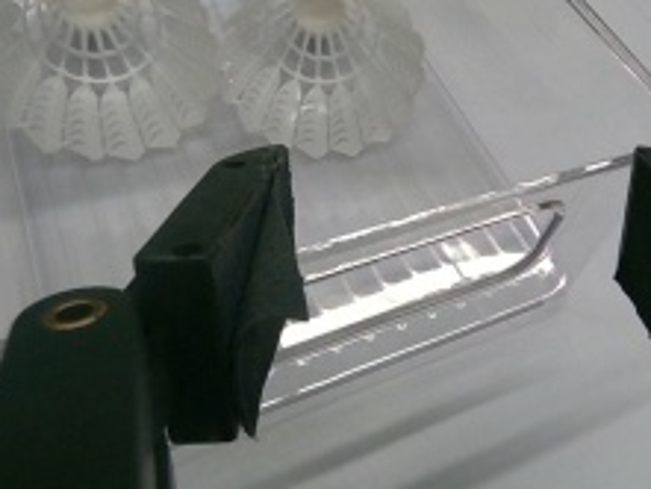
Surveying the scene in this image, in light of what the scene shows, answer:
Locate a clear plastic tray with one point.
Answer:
[599,60]

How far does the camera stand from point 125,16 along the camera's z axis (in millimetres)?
231

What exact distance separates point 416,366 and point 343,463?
0.035 m

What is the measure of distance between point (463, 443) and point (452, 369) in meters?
0.022

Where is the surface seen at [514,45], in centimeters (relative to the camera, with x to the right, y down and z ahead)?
(8.3, -8.8, 27.2)

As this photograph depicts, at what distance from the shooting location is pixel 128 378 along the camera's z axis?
0.224ft

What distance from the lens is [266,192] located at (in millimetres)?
100

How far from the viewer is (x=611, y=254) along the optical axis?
0.213m

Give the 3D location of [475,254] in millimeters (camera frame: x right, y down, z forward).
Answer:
(50, 3, 208)

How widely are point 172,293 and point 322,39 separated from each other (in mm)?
174

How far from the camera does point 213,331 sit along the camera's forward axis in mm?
82

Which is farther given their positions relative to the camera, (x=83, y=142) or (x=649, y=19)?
(x=649, y=19)

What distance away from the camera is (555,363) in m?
0.189

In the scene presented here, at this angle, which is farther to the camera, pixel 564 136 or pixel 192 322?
pixel 564 136

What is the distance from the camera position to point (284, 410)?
17.7 cm

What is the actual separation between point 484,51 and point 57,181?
172 millimetres

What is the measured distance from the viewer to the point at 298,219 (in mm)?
213

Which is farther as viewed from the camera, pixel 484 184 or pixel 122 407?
pixel 484 184
